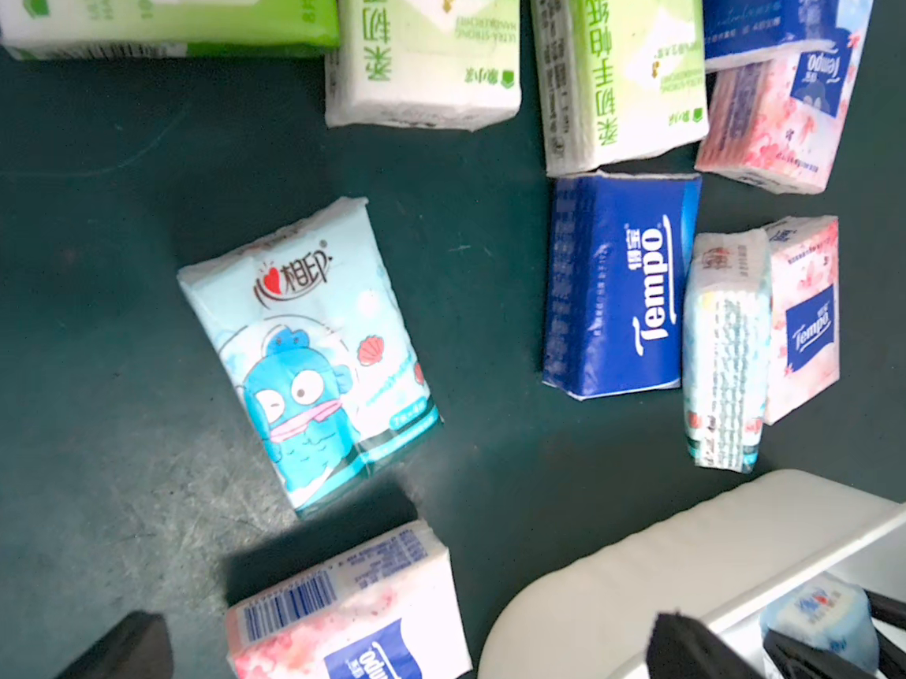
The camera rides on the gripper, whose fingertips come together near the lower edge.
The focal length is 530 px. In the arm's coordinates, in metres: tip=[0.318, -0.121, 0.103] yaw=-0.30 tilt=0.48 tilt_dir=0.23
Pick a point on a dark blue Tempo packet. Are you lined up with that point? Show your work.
Dark blue Tempo packet: pixel (621, 220)
Where the gripper would land: (320, 488)
Error right in the image ≈ 0.103 m
Error up in the image ≈ 0.070 m
Image right, in the arm's axes = (cos(yaw), sin(yaw)) = (cos(-0.30), sin(-0.30)) = (0.955, -0.296)
Image up, in the arm's axes = (-sin(yaw), cos(yaw)) = (0.296, 0.955)
Move = error right × image right + error up × image up = 0.103 × (0.955, -0.296) + 0.070 × (0.296, 0.955) = (0.119, 0.036) m
Goal = tip + move = (0.318, -0.121) + (0.119, 0.036) = (0.437, -0.085) m
Length of the move = √(0.119² + 0.036²) = 0.124 m
Lined up (within 0.02 m)? 0.124 ≥ 0.02, so no
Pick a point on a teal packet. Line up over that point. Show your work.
Teal packet: pixel (296, 306)
Where the gripper would land: (320, 488)
Error right in the image ≈ -0.005 m
Error up in the image ≈ 0.050 m
Image right, in the arm's axes = (cos(yaw), sin(yaw)) = (cos(-0.30), sin(-0.30)) = (0.955, -0.296)
Image up, in the arm's axes = (-sin(yaw), cos(yaw)) = (0.296, 0.955)
Move = error right × image right + error up × image up = -0.005 × (0.955, -0.296) + 0.050 × (0.296, 0.955) = (0.010, 0.049) m
Goal = tip + move = (0.318, -0.121) + (0.010, 0.049) = (0.328, -0.072) m
Length of the move = √(0.010² + 0.049²) = 0.050 m
Lined up before the move (within 0.02 m)? 0.050 ≥ 0.02, so no
